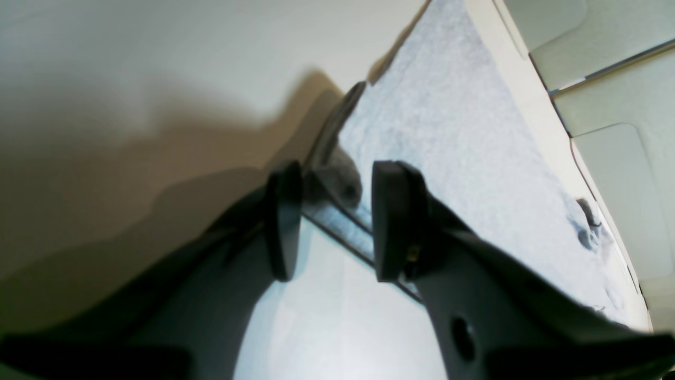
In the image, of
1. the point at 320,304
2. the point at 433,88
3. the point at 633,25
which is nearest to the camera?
the point at 320,304

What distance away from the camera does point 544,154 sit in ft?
1.42

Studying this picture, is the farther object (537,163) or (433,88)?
(537,163)

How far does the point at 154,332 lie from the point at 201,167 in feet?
0.22

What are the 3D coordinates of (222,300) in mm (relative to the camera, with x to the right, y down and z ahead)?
(-30, 26, 70)

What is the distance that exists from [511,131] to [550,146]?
0.20m

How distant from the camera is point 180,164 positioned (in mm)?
101

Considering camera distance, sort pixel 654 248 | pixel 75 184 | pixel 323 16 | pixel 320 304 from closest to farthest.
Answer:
1. pixel 75 184
2. pixel 320 304
3. pixel 323 16
4. pixel 654 248

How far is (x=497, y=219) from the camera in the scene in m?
0.26

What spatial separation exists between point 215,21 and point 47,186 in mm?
92

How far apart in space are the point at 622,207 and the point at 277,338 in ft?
2.85

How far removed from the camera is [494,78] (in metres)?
0.34

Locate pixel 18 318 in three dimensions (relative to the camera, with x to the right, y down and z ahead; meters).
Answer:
(-0.080, 0.031, 0.068)

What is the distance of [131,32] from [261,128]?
55 millimetres

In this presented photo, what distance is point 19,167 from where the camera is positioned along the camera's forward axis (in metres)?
0.07

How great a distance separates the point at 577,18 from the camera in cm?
49.8

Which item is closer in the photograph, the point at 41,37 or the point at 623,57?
the point at 41,37

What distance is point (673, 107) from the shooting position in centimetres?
51.6

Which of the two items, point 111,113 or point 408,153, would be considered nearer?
point 111,113

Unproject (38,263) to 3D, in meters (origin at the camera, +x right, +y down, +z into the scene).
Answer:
(-0.079, 0.018, 0.073)

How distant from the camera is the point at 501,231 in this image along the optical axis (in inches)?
10.25

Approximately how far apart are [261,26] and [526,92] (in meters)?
0.47

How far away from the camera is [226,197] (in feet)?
0.36
